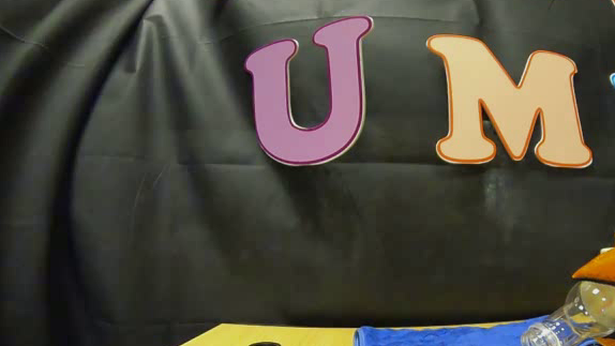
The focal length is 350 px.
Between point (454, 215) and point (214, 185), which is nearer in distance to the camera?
point (454, 215)

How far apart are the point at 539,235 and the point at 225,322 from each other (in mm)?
644

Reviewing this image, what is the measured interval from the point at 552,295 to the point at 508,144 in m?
0.347

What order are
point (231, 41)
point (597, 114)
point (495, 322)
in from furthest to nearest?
point (231, 41) → point (597, 114) → point (495, 322)

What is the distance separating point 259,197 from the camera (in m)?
0.644

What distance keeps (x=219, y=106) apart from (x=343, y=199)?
0.346 meters

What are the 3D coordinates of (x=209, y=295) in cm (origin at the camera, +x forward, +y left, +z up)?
(61.8, 20.3, -25.9)

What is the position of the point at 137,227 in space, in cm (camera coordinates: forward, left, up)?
(61.9, 34.2, -10.1)

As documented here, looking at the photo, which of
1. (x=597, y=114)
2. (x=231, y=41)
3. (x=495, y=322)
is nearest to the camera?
(x=495, y=322)

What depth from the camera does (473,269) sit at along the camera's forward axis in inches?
21.19

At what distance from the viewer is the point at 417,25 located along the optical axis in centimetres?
66.3

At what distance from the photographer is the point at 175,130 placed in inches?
27.39

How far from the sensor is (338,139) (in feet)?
1.967

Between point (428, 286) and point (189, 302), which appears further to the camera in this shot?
point (189, 302)

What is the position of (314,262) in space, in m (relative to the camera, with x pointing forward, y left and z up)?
(0.598, -0.010, -0.183)

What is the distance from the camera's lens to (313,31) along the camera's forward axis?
704mm

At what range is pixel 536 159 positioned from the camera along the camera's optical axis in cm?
54.7

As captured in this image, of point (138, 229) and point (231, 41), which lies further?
point (231, 41)

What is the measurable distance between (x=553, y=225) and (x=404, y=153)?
326mm

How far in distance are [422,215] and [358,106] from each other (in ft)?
0.801

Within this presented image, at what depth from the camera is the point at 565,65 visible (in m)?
0.579

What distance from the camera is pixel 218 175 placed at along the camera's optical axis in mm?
669

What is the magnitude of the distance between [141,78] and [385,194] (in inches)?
23.78
